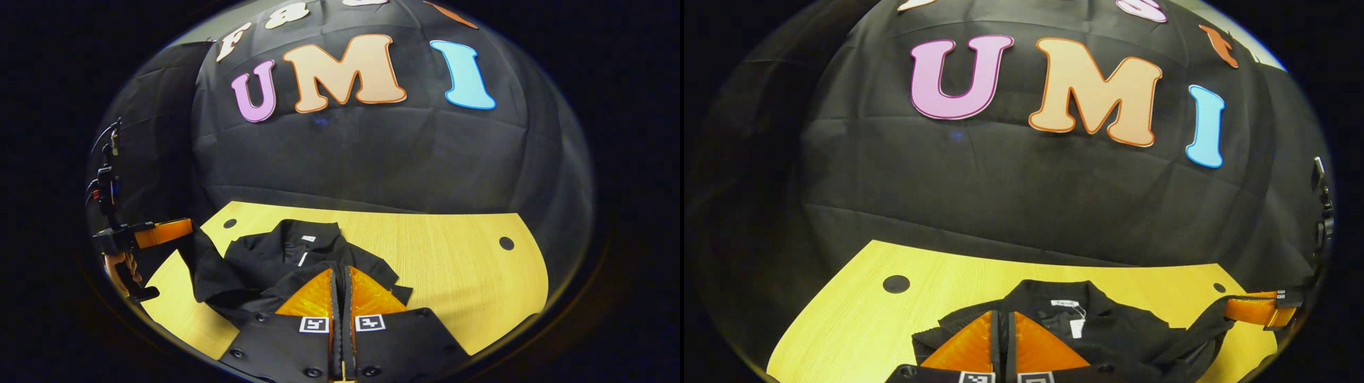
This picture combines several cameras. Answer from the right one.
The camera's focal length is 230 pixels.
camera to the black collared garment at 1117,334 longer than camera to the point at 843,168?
No.
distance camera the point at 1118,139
50.8 centimetres.
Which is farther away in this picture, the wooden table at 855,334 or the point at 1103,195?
The point at 1103,195.
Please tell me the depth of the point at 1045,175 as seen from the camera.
54.6 centimetres.
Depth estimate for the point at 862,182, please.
53.7 centimetres.
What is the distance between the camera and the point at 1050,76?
46.8 centimetres.
